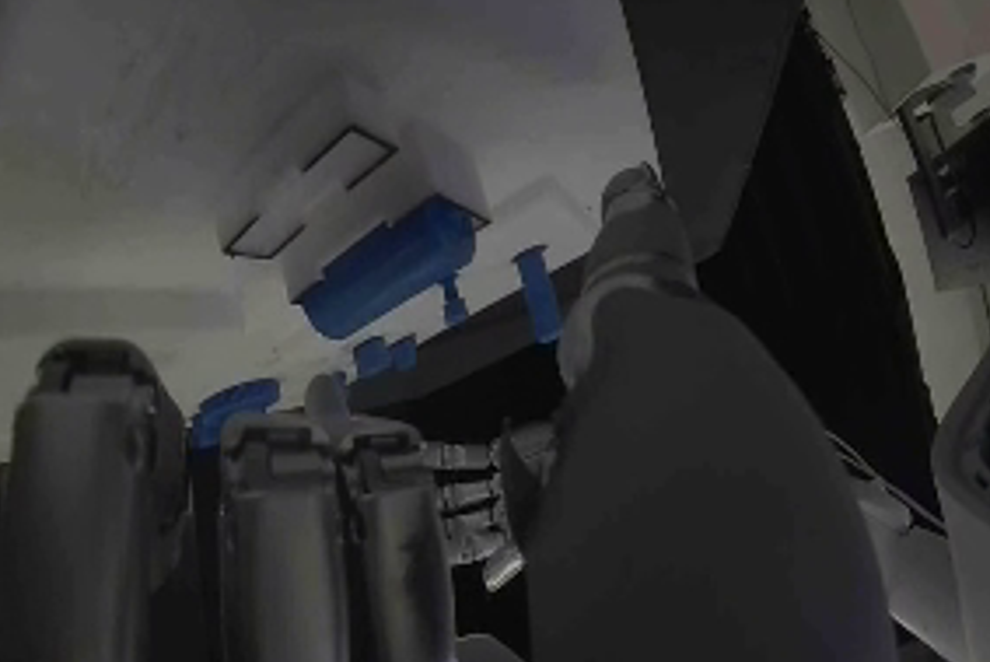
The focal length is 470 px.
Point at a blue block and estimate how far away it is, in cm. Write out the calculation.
Pixel: (428, 246)
Edge pixels: (310, 314), (472, 219)
Apparent span = sqrt((472 - 310)^2 + (314 - 219)^2) = 188 px
True span: about 6.2 cm
Depth = focal length * true span / apparent span = 470 * 6.2 / 188 = 15.5 cm
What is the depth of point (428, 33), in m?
0.102
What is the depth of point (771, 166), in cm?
107.4
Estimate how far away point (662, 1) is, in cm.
11.6
